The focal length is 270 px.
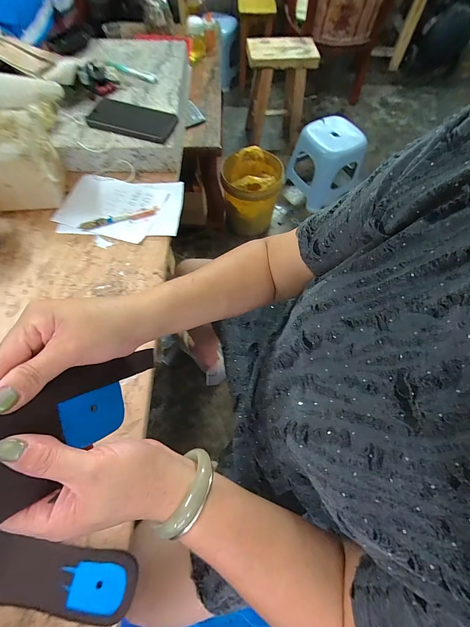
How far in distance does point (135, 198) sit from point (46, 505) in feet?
1.587

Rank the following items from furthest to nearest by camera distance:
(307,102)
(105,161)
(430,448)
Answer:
(307,102) > (105,161) > (430,448)

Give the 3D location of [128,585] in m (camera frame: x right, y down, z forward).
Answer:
(-0.111, 0.284, 0.280)

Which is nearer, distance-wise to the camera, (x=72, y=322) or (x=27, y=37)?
(x=72, y=322)

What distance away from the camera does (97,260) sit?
453mm

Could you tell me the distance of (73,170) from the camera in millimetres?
529

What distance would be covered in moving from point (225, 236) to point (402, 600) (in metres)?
1.286

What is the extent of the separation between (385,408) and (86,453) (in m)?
0.223

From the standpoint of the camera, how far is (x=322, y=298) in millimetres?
264

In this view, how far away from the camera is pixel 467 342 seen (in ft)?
0.529

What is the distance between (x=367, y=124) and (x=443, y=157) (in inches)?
84.20

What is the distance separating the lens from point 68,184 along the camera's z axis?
1.710 feet

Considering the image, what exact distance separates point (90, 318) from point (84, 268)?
0.290 meters

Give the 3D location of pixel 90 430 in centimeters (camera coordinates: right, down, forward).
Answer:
(-12.1, 9.8, 22.4)

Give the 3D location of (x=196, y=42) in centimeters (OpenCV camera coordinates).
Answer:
(-16.0, -114.1, 112.5)

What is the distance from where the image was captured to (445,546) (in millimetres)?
153

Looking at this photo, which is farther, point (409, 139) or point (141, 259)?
point (409, 139)

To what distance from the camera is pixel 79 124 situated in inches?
20.18

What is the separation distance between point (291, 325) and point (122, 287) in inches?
11.05

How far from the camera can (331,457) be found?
0.725 feet

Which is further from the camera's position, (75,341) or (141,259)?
(141,259)

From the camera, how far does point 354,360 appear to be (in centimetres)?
23.3

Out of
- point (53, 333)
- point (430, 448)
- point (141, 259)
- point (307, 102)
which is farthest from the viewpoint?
point (307, 102)
